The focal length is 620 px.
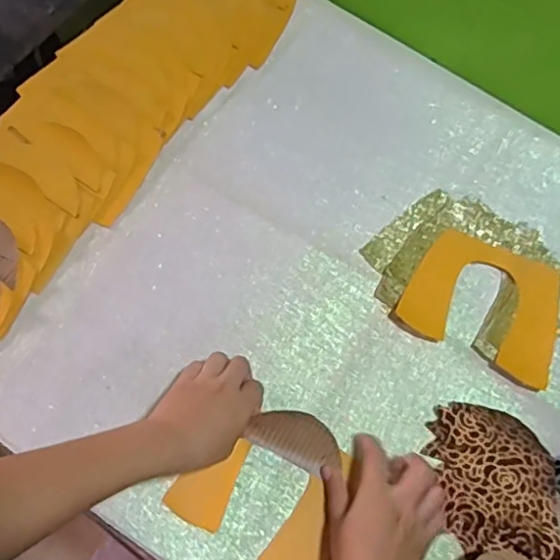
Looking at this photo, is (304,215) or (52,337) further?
(304,215)

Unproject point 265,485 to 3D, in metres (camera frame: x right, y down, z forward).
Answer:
(-0.016, 0.181, 0.546)

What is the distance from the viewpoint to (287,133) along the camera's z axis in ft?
2.277

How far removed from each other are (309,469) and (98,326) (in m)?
0.235

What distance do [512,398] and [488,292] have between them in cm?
10.3

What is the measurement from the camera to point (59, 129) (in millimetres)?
629

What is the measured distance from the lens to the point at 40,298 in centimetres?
58.5

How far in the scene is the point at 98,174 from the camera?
0.628 metres

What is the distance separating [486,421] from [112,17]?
1.876ft

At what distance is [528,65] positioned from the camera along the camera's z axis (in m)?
0.694

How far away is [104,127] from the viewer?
639mm

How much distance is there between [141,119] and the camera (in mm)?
656

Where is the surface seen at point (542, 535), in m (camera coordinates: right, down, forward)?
(0.217, 0.216, 0.545)

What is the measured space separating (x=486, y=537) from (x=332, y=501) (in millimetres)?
135

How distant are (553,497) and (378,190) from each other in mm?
333

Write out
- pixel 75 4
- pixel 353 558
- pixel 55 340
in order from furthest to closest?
pixel 75 4
pixel 55 340
pixel 353 558

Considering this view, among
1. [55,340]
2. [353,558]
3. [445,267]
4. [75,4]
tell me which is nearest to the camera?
[353,558]

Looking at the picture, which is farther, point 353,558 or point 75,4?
point 75,4

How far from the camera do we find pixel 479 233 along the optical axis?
650mm

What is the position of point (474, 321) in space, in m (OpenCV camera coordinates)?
(0.183, 0.041, 0.621)

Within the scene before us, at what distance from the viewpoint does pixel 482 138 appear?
28.18 inches

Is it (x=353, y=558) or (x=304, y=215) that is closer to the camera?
(x=353, y=558)

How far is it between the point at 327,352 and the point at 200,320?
124 mm
